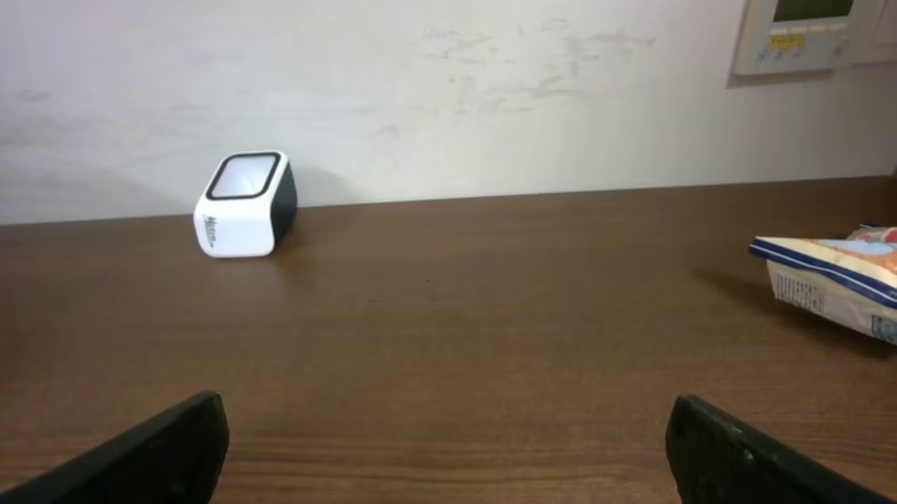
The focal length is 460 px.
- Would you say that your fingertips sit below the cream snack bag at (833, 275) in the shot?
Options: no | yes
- yes
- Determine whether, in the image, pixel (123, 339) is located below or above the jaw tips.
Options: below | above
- above
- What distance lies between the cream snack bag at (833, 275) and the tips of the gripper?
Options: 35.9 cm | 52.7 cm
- 35.9 cm
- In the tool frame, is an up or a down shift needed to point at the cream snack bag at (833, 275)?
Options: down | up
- down
